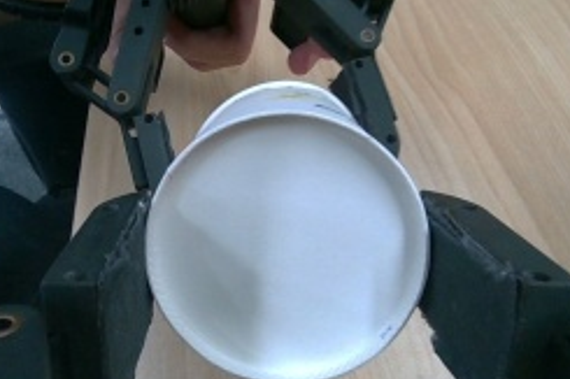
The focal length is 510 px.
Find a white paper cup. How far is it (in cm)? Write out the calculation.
Location: (289, 222)
Edge pixels: (187, 341), (381, 147)
Apparent span = √((381 - 187)² + (341 - 147)²) = 274 px
Actual span ≈ 4.8 cm
Depth = focal length · actual span / apparent span = 510 · 4.8 / 274 = 8.9 cm
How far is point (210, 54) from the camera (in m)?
0.218
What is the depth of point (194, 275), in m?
0.091
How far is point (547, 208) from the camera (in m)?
0.240
